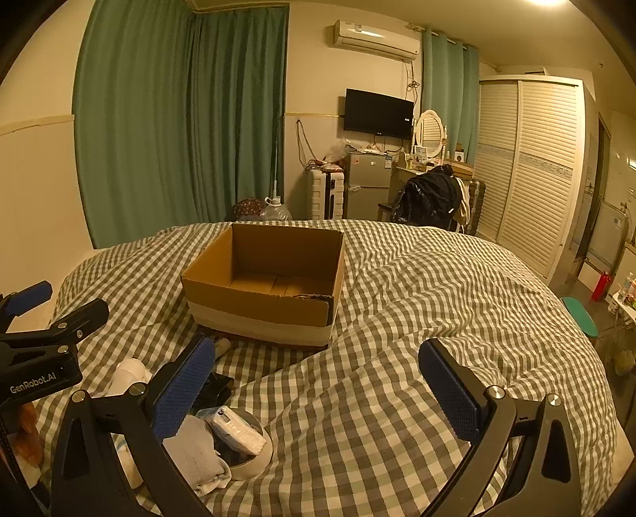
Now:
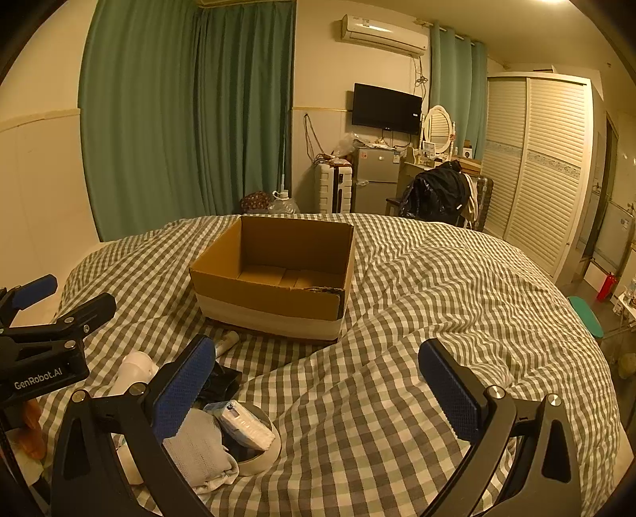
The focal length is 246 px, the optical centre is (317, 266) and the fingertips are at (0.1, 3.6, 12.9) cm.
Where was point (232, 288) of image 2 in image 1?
[223, 295]
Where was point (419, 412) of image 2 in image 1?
[408, 416]
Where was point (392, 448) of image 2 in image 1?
[381, 452]
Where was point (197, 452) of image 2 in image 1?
[190, 457]
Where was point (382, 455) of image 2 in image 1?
[371, 459]
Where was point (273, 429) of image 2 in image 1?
[264, 434]
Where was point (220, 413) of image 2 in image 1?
[211, 418]
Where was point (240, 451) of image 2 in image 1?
[232, 456]
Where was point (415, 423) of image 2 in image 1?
[403, 428]
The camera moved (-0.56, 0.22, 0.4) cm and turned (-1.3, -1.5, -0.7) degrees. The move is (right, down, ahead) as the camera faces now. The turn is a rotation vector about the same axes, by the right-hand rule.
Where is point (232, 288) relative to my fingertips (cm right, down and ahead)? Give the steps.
Same point in image 1: (223, 295)
Lens distortion: small
Without the rotation = (223, 295) rotated by (1.3, 1.5, 0.7) degrees = (230, 288)
Disparity in x = 230 − 232 = -2 px, too small to triangulate
Depth ≈ 30.4 cm
Right of the camera ≈ -11.0 cm
Down from the camera ≈ 2.7 cm
From the fingertips = (right, down, depth) − fingertips = (-11.0, 2.7, 30.4) − (0.1, 3.6, 12.9) = (-11.1, -0.9, 17.5) cm
Would the fingertips close on that exact spot? no
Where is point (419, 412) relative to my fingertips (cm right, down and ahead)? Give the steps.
Same point in image 1: (408, 416)
Lens distortion: too large to triangulate
Depth ≈ 16.4 cm
Right of the camera ≈ 8.5 cm
Down from the camera ≈ 12.0 cm
From the fingertips = (right, down, depth) − fingertips = (8.5, 12.0, 16.4) − (0.1, 3.6, 12.9) = (8.4, 8.4, 3.5) cm
Would the fingertips close on that exact spot? no
